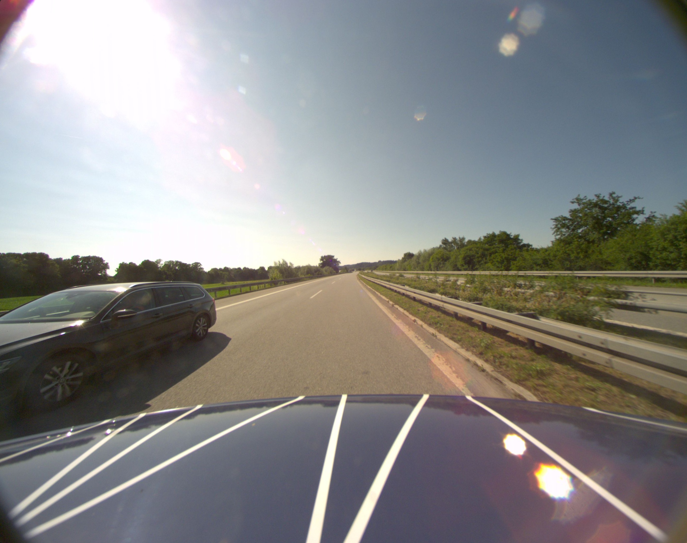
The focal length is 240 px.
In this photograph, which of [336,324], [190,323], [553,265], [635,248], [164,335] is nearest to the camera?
[164,335]

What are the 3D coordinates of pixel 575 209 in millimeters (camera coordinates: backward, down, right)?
(-32738, -8797, 31217)

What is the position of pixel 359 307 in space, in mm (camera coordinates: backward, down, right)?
(-11063, 1510, 675)

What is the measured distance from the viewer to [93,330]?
346 cm

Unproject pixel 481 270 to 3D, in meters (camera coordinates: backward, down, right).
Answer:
(-32.40, -0.50, 18.41)

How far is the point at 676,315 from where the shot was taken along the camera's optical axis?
3.24m

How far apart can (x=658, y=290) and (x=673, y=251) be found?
4.60 metres

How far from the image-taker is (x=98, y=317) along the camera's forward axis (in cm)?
486

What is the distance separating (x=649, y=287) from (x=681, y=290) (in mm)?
1183

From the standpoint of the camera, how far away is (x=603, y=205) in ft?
100

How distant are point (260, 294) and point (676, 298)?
21152mm

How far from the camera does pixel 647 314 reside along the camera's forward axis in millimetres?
3483

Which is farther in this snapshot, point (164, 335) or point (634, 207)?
point (634, 207)

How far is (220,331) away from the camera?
7.19 metres

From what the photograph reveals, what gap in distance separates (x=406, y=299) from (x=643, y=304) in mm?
8171

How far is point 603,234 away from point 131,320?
42.8m

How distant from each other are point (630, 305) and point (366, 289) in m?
17.0

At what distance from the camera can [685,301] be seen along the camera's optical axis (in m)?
8.15

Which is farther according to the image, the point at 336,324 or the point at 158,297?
the point at 336,324

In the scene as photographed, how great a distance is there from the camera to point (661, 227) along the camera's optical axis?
45.9 feet

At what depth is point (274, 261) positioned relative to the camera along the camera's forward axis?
189 feet

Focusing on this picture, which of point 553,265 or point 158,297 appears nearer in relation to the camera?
point 158,297

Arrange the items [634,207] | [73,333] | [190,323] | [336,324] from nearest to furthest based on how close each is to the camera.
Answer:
[73,333], [190,323], [336,324], [634,207]
